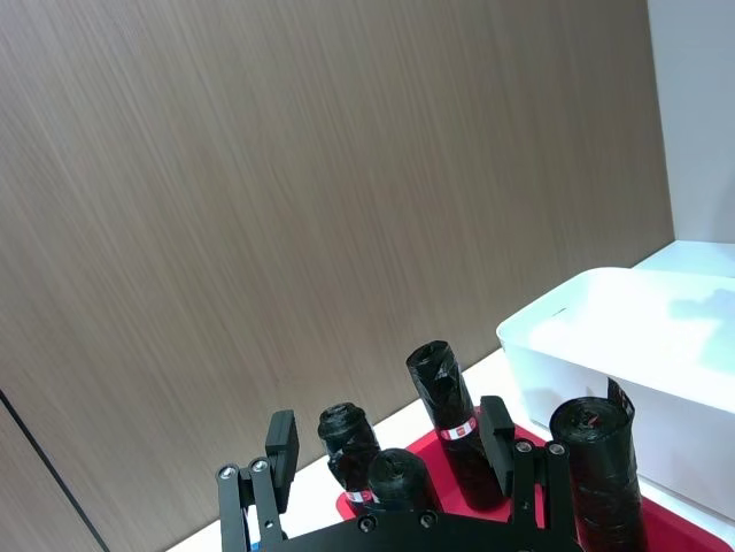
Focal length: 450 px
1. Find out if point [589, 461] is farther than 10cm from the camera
yes
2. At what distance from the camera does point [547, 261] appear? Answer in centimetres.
It's about 71cm away.
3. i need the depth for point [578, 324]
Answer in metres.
It's about 0.57m away.
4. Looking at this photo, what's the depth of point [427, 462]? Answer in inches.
17in from the camera.
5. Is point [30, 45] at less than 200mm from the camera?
no
